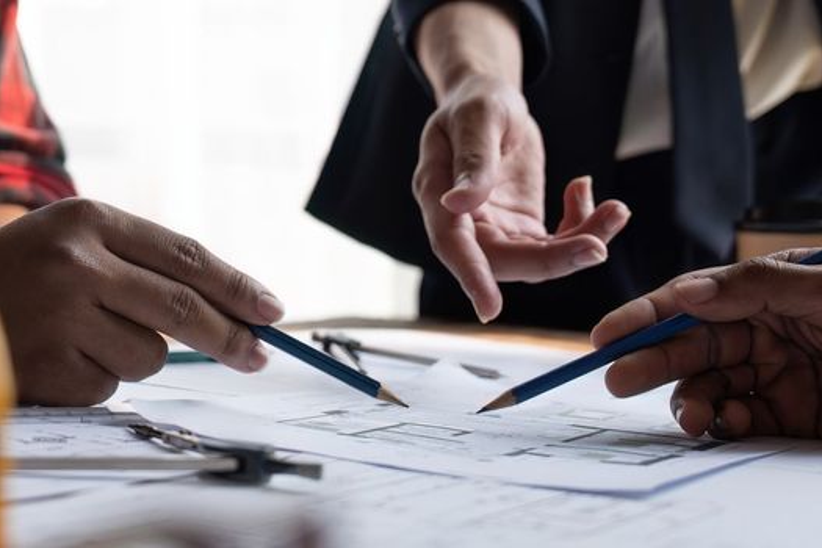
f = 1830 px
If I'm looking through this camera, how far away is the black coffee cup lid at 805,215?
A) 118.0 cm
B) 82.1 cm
A)
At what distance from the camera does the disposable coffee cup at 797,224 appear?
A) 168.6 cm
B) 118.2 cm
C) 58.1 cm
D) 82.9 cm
B)
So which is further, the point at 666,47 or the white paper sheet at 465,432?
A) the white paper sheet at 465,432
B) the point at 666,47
B)
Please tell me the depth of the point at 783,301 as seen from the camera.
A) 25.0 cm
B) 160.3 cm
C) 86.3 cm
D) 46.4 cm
C)
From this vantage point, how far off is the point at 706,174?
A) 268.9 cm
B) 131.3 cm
B)
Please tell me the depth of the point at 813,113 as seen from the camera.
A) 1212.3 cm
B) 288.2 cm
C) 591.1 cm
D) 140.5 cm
D)
